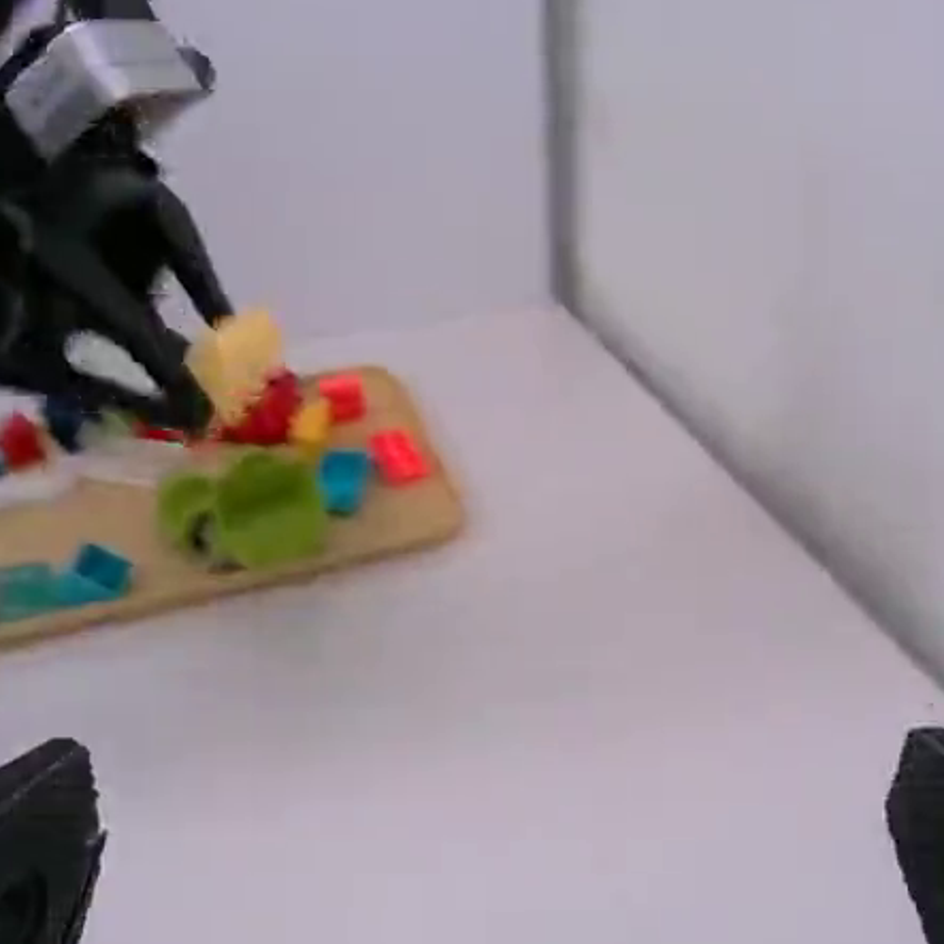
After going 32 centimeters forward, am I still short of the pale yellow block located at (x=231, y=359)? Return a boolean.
False
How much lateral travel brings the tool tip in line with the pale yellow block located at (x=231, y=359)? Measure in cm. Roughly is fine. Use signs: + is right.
-9
